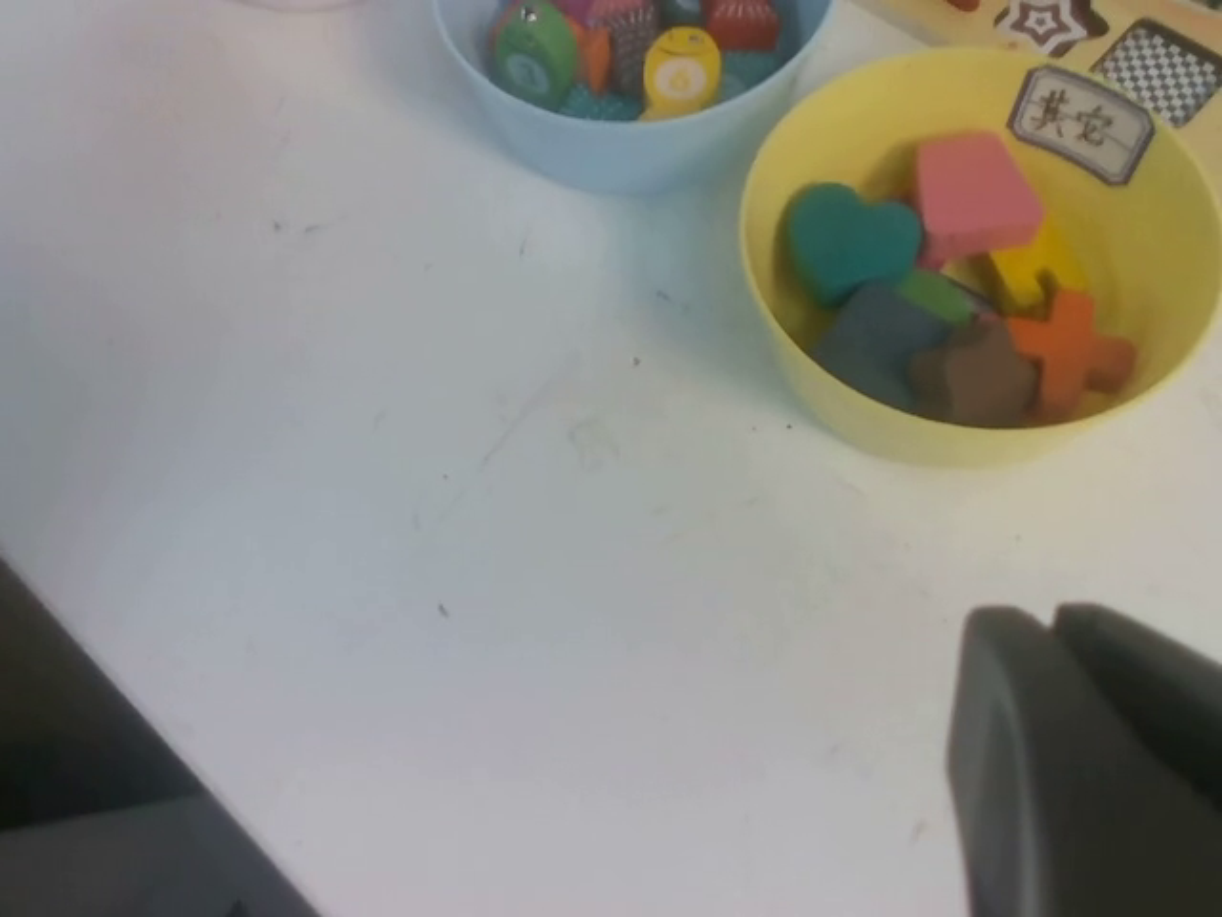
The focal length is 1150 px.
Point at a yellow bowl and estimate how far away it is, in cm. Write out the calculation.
Position in the image: (1142, 237)
Opposite edges: (776, 347), (1180, 145)
Apparent size = sqrt((1180 - 776)^2 + (347 - 145)^2) = 452 px
True size ≈ 12.1 cm
Distance from the camera = focal length * true size / apparent size = 1150 * 12.1 / 452 = 30.8 cm
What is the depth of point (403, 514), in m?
0.322
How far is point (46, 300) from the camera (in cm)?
36.4
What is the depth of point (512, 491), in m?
0.323
